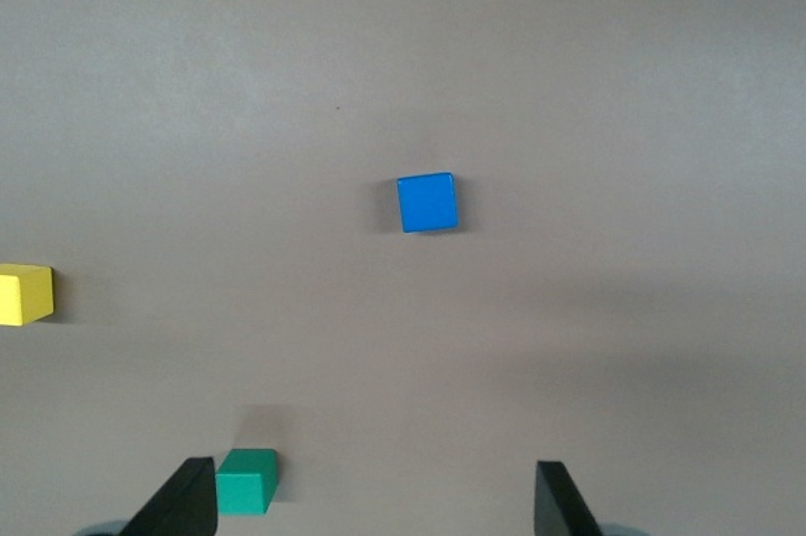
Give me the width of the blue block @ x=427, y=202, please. 5.2 cm wide.
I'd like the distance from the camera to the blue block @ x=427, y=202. 49.0 cm or so.
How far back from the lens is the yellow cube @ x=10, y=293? The yellow cube @ x=10, y=293 sits about 50.9 cm away.
